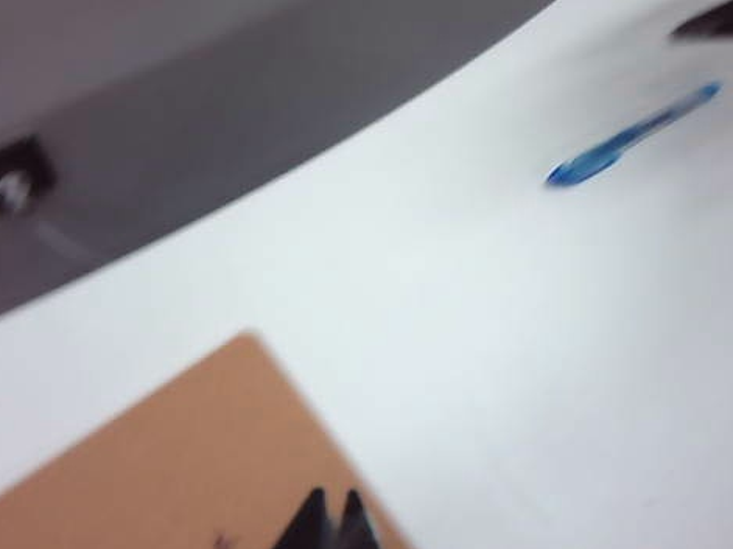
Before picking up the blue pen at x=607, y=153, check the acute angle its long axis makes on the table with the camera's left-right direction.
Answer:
33 deg.
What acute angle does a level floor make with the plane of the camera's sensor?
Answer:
26 deg.
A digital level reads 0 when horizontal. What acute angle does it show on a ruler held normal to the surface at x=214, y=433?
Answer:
89 deg.
